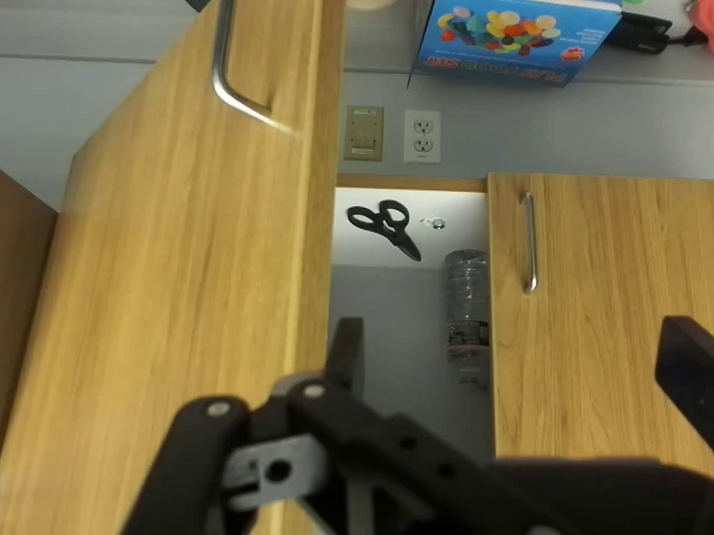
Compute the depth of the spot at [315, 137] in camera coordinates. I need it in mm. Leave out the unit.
243
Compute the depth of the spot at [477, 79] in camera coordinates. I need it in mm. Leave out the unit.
978
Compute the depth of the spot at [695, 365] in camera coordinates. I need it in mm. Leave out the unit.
132
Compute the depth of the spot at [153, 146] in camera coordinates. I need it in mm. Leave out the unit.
407
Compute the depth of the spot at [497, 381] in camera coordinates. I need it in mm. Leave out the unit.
518
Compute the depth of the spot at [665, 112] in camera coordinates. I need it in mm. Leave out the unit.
1005
